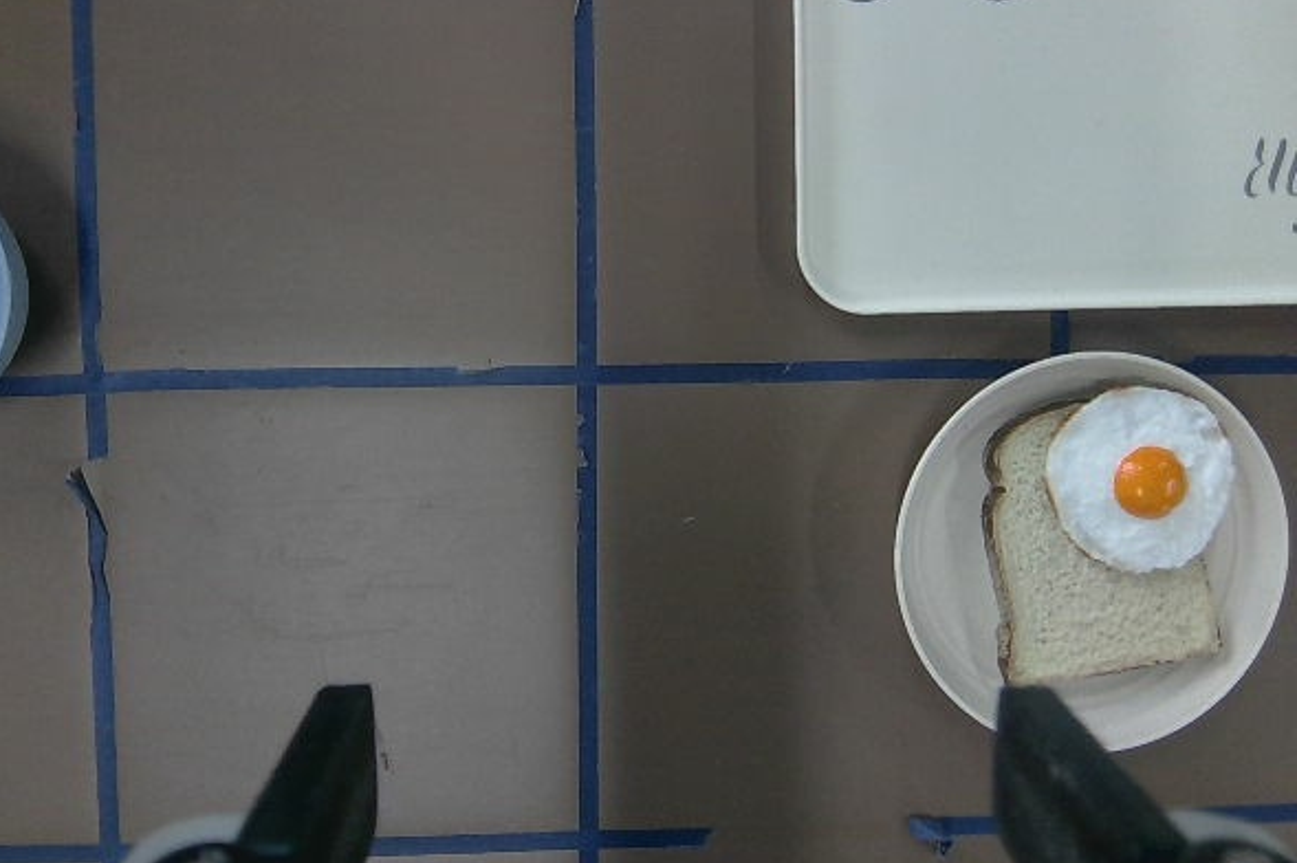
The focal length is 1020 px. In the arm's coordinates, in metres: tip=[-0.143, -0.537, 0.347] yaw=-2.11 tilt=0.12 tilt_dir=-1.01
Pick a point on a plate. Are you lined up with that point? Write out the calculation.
Plate: pixel (1137, 705)
Spot straight below the gripper: (592, 455)
Offset right in the picture ≈ 0.268 m
Offset up in the picture ≈ -0.131 m
Picture right, in the arm's axes = (cos(yaw), sin(yaw)) = (cos(-2.11), sin(-2.11)) = (-0.513, -0.858)
Picture up, in the arm's axes = (-sin(yaw), cos(yaw)) = (0.858, -0.513)
Move = offset right × picture right + offset up × picture up = 0.268 × (-0.513, -0.858) + (-0.131) × (0.858, -0.513) = (-0.250, -0.163) m
Goal = tip + move = (-0.143, -0.537) + (-0.250, -0.163) = (-0.393, -0.700) m
Length of the move = √((-0.250)² + (-0.163)²) = 0.298 m
Lined up (within 0.02 m)? 0.298 ≥ 0.02, so no
